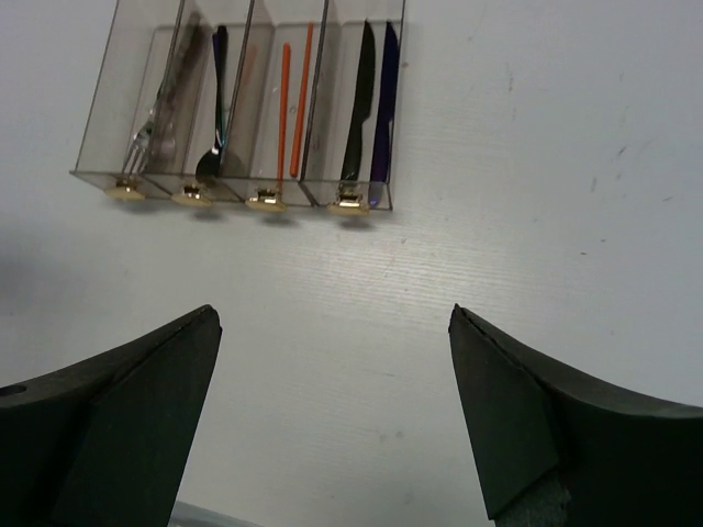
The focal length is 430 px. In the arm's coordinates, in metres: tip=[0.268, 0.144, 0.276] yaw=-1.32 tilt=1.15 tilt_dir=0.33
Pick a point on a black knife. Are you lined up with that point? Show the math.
Black knife: pixel (367, 60)
Where the gripper would land, going straight down: (392, 358)
Gap right in the picture ~ -0.023 m
Gap up in the picture ~ 0.321 m
Picture right, in the arm's axes = (cos(yaw), sin(yaw)) = (cos(-1.32), sin(-1.32)) = (0.248, -0.969)
Picture up, in the arm's axes = (-sin(yaw), cos(yaw)) = (0.969, 0.248)
Move = gap right * picture right + gap up * picture up = -0.023 * (0.248, -0.969) + 0.321 * (0.969, 0.248) = (0.305, 0.102) m
Goal = tip + move = (0.268, 0.144) + (0.305, 0.102) = (0.573, 0.246) m
Distance to move = sqrt(0.305**2 + 0.102**2) = 0.322 m
Lined up (within 0.02 m)? 0.322 >= 0.02, so no
